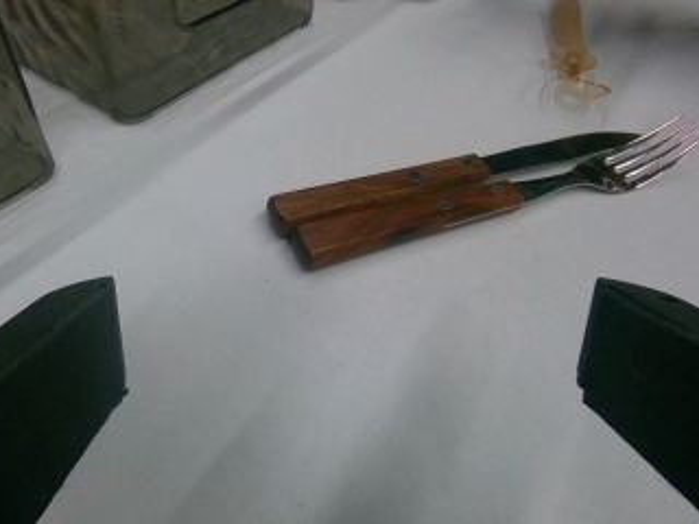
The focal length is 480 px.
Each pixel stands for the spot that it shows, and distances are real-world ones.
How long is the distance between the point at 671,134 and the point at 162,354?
260mm

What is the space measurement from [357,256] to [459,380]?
0.186 ft

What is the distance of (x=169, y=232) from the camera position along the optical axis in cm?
17.1

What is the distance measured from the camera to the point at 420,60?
28.1 cm

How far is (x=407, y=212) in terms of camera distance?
0.599 ft

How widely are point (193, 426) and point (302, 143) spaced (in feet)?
0.442

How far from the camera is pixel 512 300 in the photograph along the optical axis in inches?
7.01

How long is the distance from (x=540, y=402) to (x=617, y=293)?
0.271 ft

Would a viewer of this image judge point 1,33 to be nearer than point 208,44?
Yes

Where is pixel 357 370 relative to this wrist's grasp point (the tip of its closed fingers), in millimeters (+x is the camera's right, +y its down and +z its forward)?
(3, 26, 35)

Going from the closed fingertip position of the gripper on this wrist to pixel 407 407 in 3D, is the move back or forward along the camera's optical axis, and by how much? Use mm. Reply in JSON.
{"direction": "forward", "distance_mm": 31}

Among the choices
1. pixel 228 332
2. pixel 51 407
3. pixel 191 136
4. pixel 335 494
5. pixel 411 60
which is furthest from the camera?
pixel 411 60

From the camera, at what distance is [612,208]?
0.725 feet

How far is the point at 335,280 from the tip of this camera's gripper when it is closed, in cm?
5.6

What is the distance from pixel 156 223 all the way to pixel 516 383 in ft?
0.450

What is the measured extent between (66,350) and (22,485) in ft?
0.060

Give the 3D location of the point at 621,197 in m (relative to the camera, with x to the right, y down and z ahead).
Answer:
(0.123, -0.029, 0.227)

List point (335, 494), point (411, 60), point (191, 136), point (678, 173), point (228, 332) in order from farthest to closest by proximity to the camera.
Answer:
point (411, 60)
point (678, 173)
point (191, 136)
point (228, 332)
point (335, 494)

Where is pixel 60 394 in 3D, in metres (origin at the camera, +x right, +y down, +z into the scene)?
(-0.041, 0.019, 0.064)

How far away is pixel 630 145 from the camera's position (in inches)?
9.54

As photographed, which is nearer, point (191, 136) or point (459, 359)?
point (459, 359)

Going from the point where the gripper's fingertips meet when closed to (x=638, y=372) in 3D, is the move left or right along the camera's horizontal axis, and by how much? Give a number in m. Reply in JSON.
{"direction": "right", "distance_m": 0.047}

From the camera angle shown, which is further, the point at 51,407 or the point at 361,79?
the point at 361,79

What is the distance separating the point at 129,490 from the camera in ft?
0.381

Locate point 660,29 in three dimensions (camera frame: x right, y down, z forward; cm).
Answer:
(22.3, -16.8, 36.1)

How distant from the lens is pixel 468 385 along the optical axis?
15.3 cm

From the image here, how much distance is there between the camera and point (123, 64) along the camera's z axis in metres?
0.185
